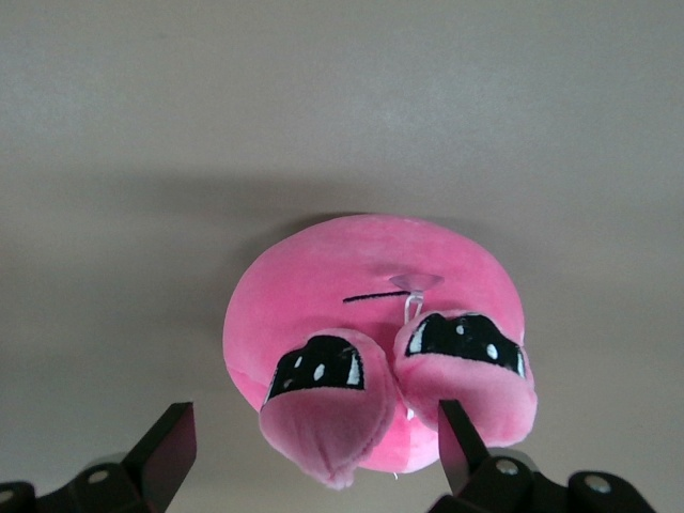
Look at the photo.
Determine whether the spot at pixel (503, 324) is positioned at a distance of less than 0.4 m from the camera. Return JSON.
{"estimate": true}
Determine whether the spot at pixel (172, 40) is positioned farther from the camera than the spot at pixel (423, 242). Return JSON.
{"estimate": true}
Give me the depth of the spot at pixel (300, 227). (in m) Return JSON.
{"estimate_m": 0.318}
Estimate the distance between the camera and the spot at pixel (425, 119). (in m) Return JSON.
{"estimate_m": 0.298}
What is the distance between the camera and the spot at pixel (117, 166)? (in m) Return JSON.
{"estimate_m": 0.308}
